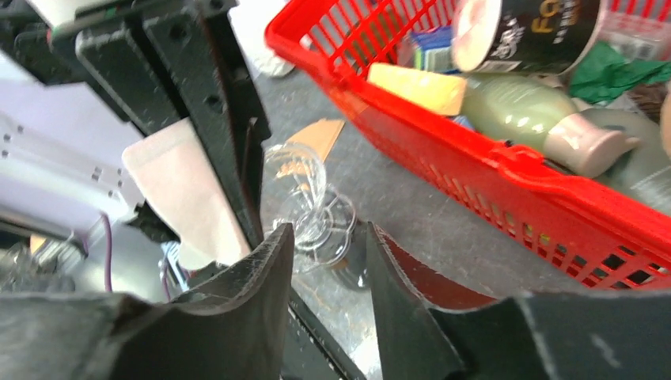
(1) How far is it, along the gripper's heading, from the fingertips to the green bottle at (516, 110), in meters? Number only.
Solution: 0.197
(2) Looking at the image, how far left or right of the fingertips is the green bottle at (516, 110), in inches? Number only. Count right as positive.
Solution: 7.4
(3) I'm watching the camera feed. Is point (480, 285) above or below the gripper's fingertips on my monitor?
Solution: below
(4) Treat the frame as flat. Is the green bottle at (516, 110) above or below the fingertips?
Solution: above
